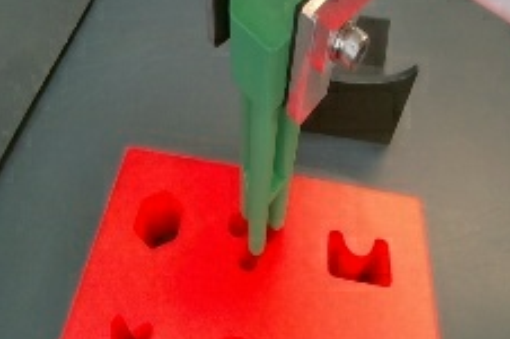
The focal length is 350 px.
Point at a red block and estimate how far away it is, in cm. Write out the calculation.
Location: (337, 310)
Edge pixels: (82, 283), (429, 283)
Span in pixels = 429 − 82 = 347 px
Real span ≈ 22.8 cm
Distance = focal length × real span / span in pixels = 350 × 22.8 / 347 = 23.0 cm
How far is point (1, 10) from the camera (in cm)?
35.6
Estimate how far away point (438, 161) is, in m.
0.335
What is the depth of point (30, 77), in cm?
37.0
